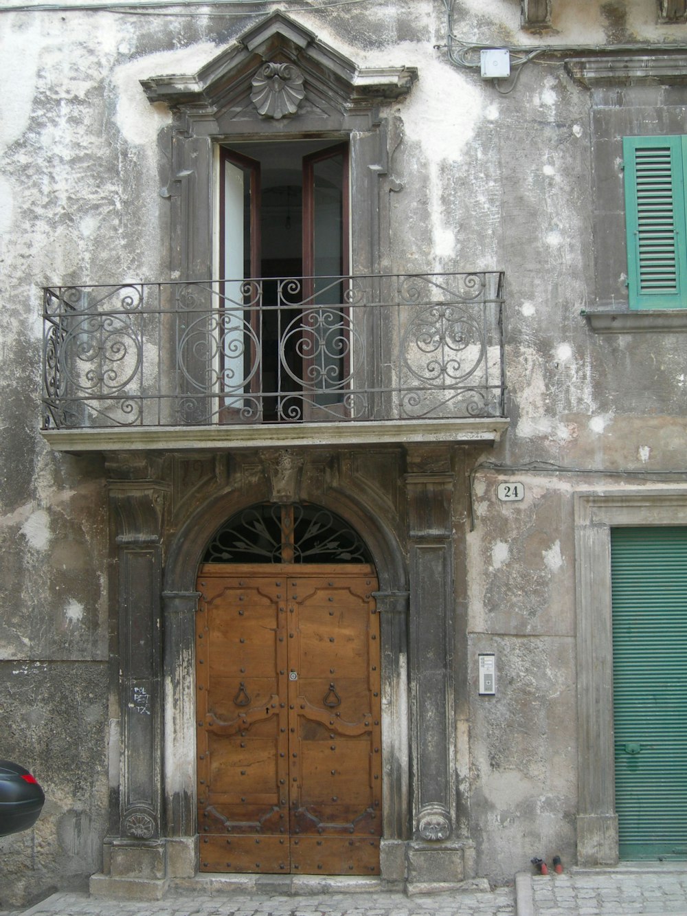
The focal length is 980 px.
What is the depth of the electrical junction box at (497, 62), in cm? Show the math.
Endpoints: (495, 48), (495, 78)
Physical span ≈ 23.6 cm
Span in the image = 78 − 48 = 30 px
Depth = focal length × physical span ÷ span in the image = 980 × 23.6 ÷ 30 = 770.9 cm
